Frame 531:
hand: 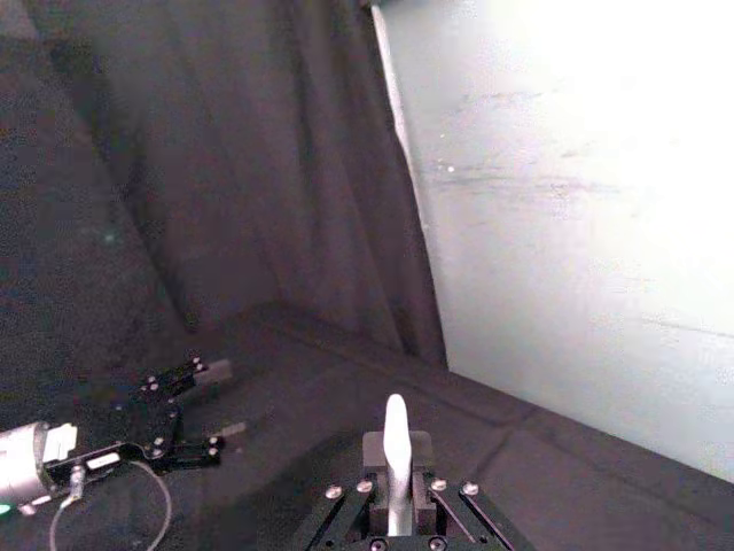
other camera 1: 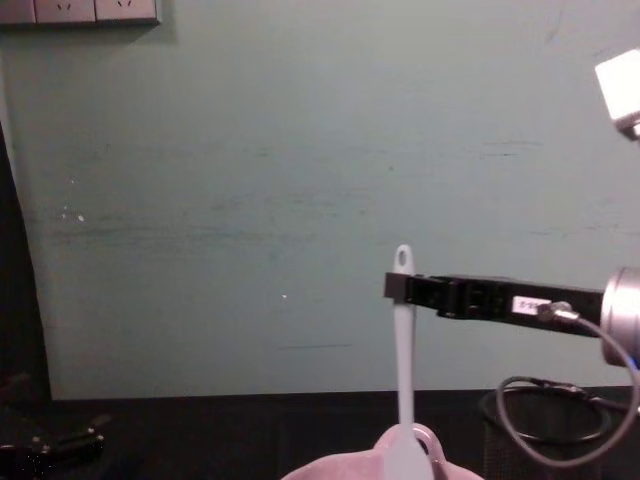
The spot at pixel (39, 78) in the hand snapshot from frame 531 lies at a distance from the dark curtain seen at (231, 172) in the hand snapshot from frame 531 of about 29.6cm.
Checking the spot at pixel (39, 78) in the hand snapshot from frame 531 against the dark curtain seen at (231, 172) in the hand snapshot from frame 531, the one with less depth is the spot at pixel (39, 78) in the hand snapshot from frame 531.
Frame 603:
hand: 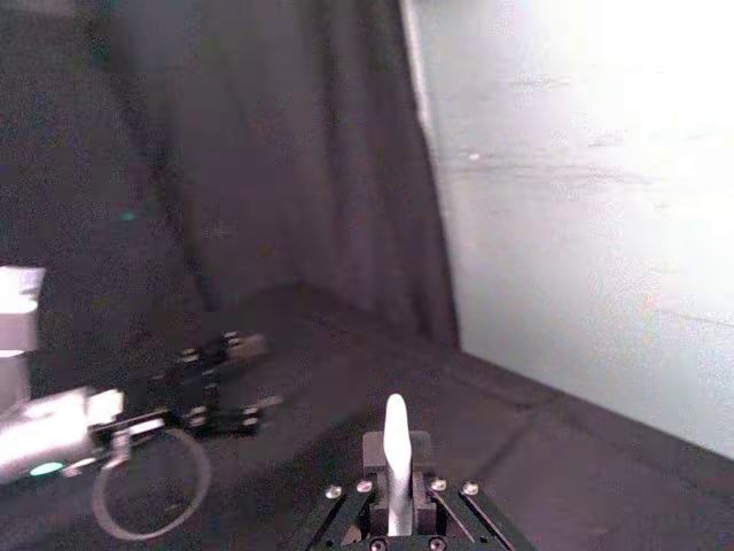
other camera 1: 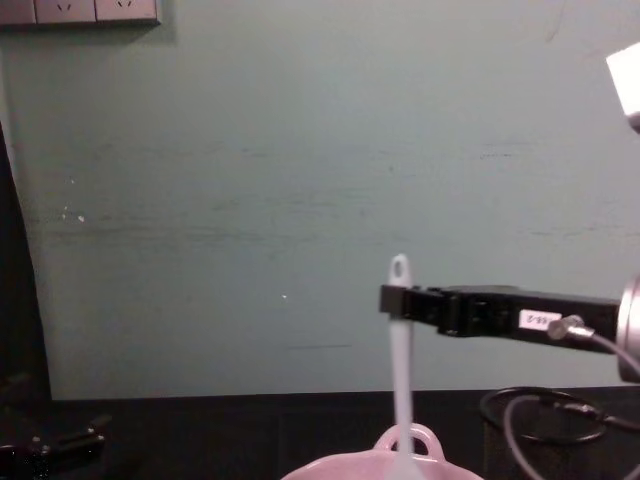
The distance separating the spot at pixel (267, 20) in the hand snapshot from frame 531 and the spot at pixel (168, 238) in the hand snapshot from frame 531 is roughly 40.7cm.
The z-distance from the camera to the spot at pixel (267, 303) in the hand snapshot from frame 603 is 84.4cm.
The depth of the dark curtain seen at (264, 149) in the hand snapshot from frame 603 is 81.4cm.
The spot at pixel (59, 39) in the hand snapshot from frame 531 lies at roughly 63.8cm from the camera.
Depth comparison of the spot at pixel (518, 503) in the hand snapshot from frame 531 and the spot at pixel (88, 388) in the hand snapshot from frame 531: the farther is the spot at pixel (88, 388) in the hand snapshot from frame 531.
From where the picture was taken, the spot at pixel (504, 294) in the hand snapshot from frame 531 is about 83.0cm away.
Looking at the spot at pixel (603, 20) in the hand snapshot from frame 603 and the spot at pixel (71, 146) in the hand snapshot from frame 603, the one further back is the spot at pixel (71, 146) in the hand snapshot from frame 603.
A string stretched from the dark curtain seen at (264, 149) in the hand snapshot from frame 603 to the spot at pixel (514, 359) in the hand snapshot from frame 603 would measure 63.9cm.
